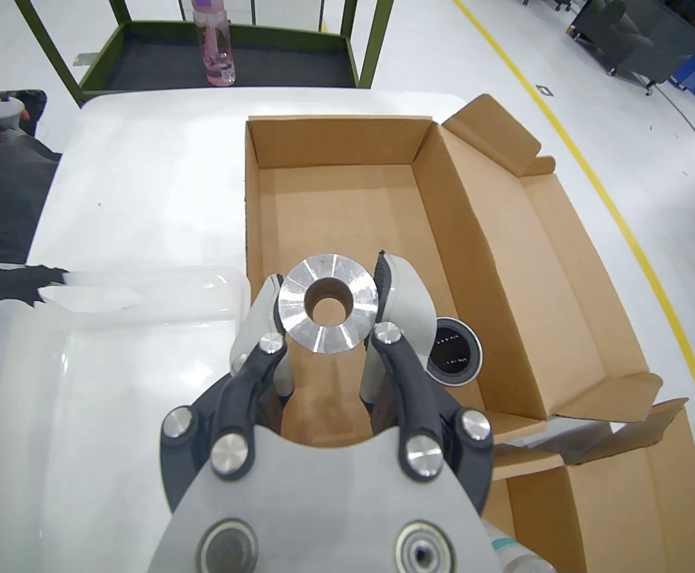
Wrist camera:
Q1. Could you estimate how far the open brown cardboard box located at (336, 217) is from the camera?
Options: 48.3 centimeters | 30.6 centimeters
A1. 30.6 centimeters

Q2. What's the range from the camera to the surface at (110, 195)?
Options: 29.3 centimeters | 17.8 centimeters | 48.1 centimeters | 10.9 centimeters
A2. 29.3 centimeters

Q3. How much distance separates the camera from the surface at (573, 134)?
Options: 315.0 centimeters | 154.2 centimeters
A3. 154.2 centimeters

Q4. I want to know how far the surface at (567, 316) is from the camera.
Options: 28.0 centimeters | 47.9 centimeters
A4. 28.0 centimeters

